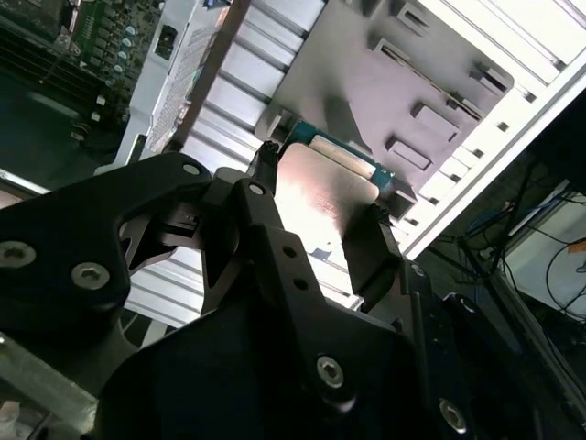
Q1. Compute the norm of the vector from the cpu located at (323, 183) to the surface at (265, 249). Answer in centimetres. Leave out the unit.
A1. 6.4

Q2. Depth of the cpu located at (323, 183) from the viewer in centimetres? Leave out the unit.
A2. 14.2

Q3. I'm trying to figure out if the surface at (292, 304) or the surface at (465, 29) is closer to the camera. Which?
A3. surface at (292, 304)

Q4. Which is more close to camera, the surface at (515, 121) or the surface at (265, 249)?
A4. surface at (265, 249)

